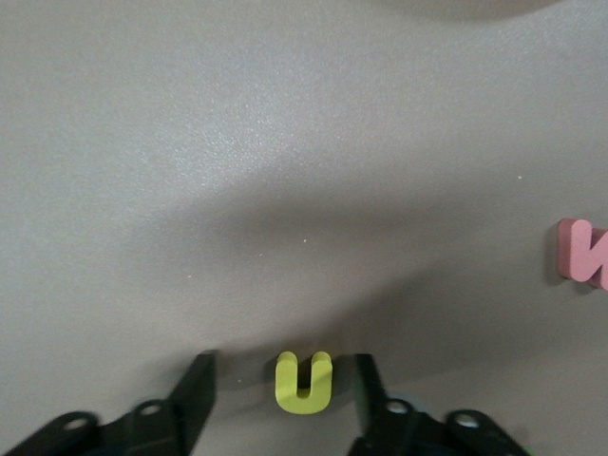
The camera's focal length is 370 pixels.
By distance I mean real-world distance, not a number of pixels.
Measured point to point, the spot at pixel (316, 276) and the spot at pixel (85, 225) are 9.6 cm apart.
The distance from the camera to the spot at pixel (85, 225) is 14.6 cm.
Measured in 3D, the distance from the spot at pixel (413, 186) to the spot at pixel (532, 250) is 5.8 cm.
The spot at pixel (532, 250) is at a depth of 15.4 cm.
